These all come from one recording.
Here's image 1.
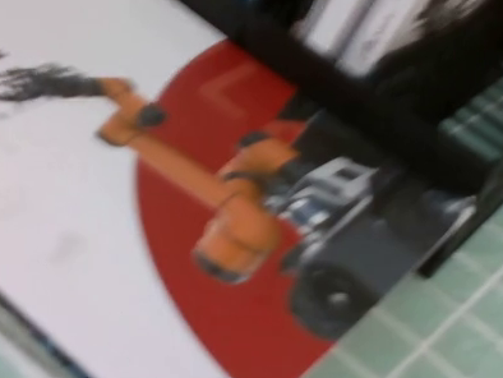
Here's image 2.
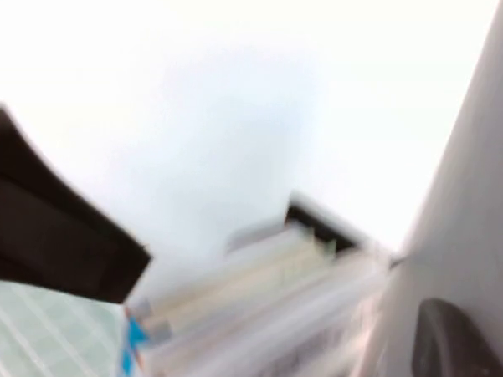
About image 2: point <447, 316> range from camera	10 cm
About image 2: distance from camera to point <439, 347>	9 cm
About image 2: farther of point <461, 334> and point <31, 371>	point <31, 371>
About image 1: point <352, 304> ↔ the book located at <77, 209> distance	13 cm
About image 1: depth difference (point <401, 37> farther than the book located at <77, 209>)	7 cm
